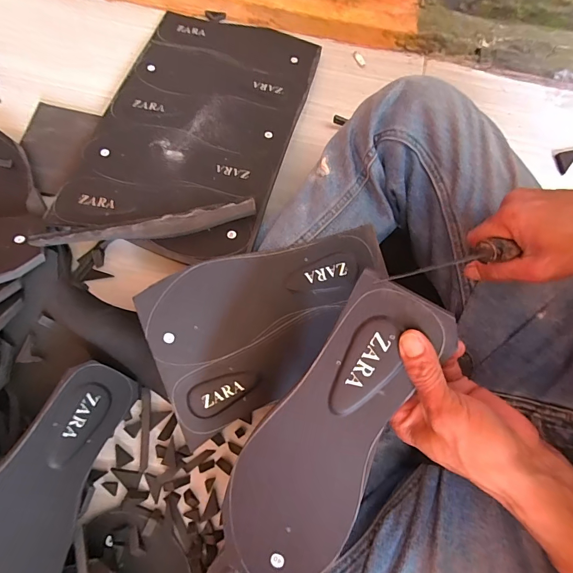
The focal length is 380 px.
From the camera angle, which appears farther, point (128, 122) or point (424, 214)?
point (128, 122)

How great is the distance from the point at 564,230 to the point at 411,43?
19.48 inches

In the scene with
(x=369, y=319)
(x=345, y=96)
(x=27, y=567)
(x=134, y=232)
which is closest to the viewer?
(x=369, y=319)

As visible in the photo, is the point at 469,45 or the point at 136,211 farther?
the point at 469,45

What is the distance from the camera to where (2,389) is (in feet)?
1.404

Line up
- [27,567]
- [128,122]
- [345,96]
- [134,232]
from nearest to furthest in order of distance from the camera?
1. [27,567]
2. [134,232]
3. [128,122]
4. [345,96]

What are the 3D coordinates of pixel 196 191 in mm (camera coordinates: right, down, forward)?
(-114, -121, 486)

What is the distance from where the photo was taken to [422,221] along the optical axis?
1.352ft

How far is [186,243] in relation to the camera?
0.449 m

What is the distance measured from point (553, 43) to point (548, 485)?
684mm

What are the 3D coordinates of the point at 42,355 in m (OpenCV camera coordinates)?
(-0.281, 0.080, 0.437)

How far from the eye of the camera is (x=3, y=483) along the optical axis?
327 mm

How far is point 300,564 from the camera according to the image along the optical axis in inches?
11.57

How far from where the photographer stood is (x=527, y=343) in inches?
14.42

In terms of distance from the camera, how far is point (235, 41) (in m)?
0.617

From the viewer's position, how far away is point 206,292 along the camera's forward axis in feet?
1.324

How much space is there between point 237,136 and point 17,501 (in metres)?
0.471

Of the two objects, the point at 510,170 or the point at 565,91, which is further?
the point at 565,91

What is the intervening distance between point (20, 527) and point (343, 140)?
0.483 meters

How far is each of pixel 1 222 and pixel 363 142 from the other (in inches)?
17.40

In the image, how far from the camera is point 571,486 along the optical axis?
0.237 m

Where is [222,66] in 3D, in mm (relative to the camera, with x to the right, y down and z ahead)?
(-98, -338, 590)

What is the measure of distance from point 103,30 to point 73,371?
56.3cm
